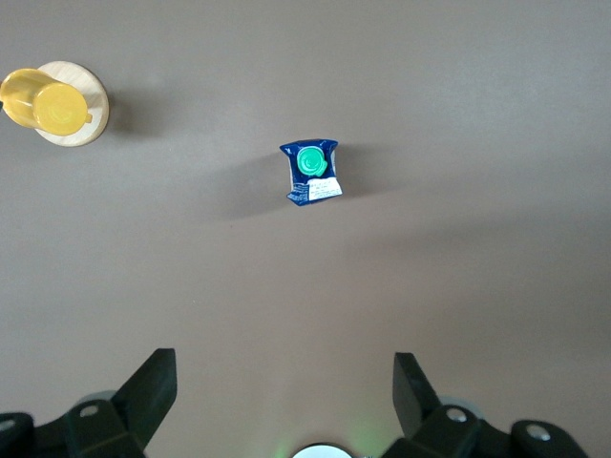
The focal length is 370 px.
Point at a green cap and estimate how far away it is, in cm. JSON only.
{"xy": [312, 164], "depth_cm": 42.1}
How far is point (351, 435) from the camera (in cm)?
71.9
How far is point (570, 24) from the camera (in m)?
0.576
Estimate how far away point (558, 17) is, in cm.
57.4
